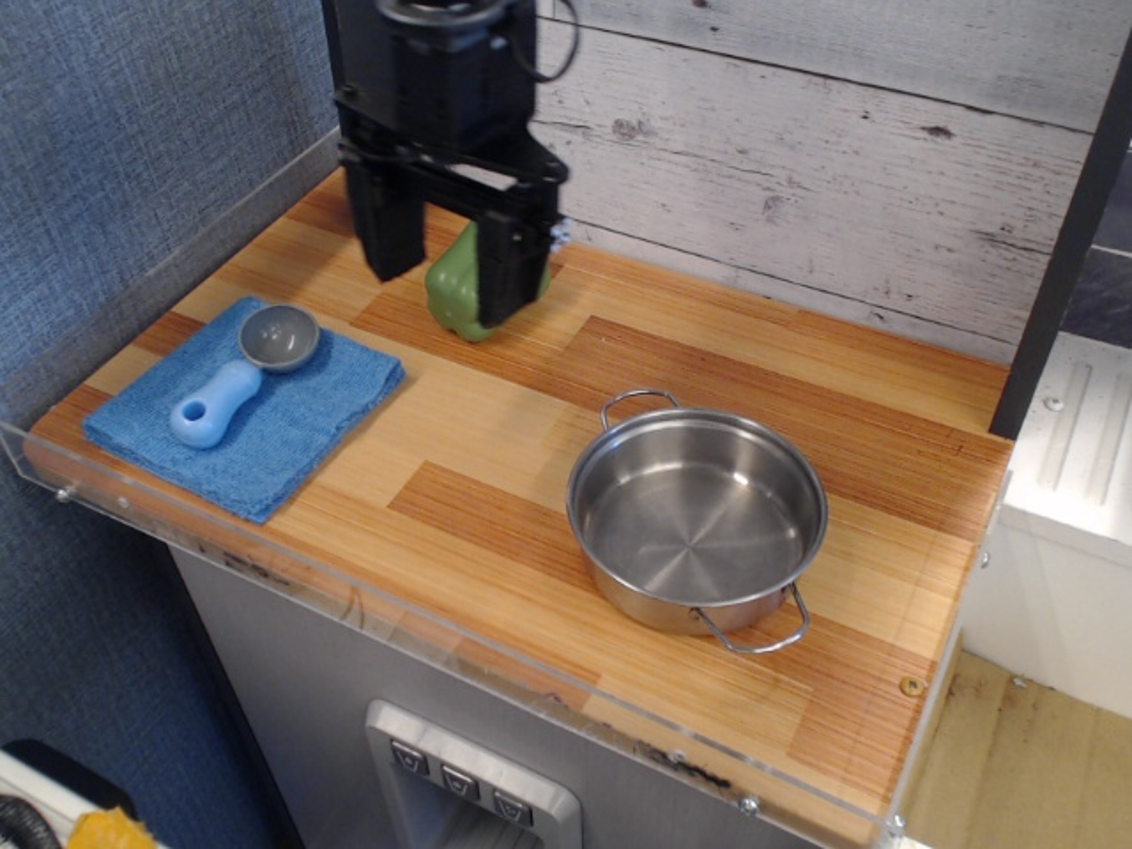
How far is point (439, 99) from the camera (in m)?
0.35
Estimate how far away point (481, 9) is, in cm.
34.1
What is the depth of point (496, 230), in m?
0.37
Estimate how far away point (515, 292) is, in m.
0.40
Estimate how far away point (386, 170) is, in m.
0.40
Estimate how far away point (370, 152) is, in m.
0.39
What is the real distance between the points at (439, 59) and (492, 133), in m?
0.04
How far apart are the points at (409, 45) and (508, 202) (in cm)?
6.0
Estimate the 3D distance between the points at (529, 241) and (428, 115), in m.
0.05
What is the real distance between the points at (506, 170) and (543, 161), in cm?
1.3
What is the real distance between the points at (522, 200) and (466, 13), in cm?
6.2
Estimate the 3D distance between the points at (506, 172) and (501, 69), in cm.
3.7
